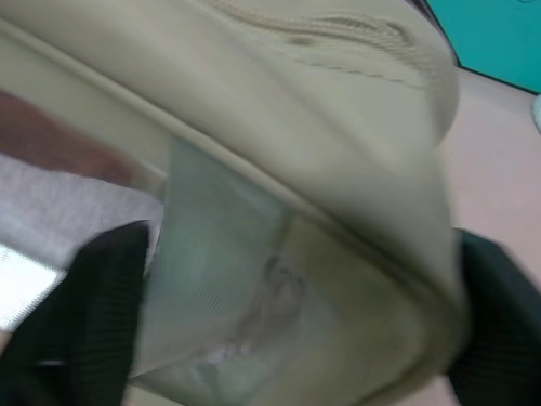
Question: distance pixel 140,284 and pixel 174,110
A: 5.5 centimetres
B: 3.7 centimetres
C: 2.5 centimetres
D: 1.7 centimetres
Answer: B

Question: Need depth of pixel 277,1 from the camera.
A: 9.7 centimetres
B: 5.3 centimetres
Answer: A

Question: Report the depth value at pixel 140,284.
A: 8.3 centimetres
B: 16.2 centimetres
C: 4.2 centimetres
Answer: A

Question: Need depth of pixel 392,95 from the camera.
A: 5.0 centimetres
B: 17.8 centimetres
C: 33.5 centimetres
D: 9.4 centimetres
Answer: D

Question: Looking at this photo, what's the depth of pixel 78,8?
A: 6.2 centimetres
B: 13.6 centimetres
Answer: A

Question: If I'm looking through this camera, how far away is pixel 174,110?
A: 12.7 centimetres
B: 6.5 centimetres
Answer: B

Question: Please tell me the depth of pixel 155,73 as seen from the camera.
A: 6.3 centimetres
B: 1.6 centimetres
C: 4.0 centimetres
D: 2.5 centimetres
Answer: A

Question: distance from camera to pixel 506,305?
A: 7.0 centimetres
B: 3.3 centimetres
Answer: A

